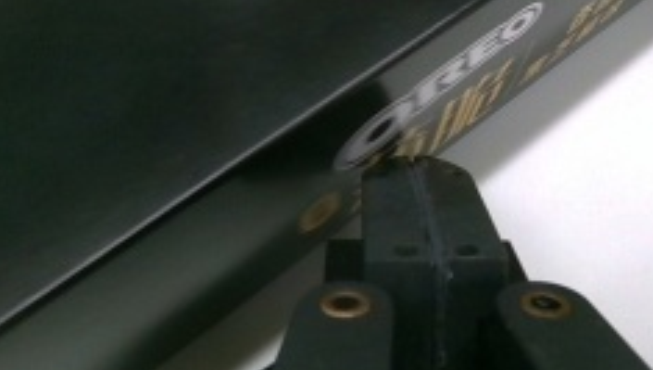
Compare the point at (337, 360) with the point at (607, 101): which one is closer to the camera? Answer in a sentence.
Of the point at (337, 360) and the point at (607, 101), the shallower in depth is the point at (337, 360).

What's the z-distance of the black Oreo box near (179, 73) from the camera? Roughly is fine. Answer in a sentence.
The camera sees the black Oreo box near (179, 73) at a depth of 0.07 m.

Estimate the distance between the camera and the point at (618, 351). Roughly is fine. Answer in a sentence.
The depth at the point at (618, 351) is 0.06 m.

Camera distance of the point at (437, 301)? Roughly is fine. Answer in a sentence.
The estimated depth of the point at (437, 301) from the camera is 0.08 m.

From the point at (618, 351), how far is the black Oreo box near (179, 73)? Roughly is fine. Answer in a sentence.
A string stretched from the point at (618, 351) to the black Oreo box near (179, 73) would measure 0.06 m.

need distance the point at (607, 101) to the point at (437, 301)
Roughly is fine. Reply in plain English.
Straight-line distance, the point at (607, 101) to the point at (437, 301): 0.08 m.

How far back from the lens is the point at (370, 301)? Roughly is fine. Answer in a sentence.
The photo places the point at (370, 301) at a depth of 0.07 m.

